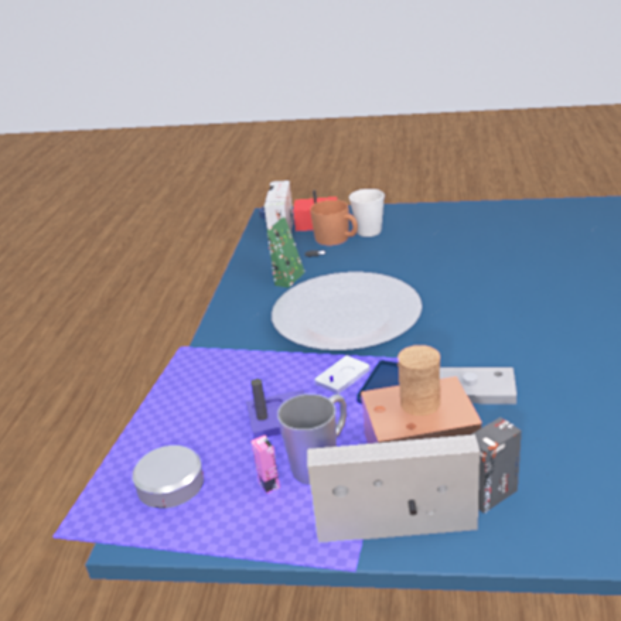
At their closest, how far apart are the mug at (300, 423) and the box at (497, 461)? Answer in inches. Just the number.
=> 6
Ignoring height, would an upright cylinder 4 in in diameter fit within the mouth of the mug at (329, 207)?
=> Nope.
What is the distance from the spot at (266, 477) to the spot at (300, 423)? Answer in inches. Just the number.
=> 3
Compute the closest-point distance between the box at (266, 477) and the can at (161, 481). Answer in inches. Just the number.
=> 3
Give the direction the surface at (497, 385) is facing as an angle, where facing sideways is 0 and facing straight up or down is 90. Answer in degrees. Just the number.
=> 90
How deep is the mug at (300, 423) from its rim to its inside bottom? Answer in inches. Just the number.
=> 3
